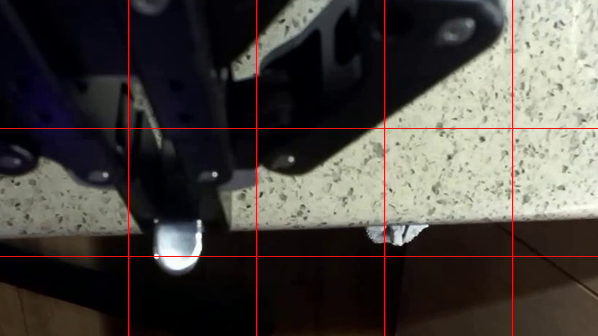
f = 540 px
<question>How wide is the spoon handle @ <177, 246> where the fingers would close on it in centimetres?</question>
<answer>About 1.4 centimetres.</answer>
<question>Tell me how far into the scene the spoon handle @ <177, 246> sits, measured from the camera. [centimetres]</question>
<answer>Looks like 15.9 centimetres.</answer>
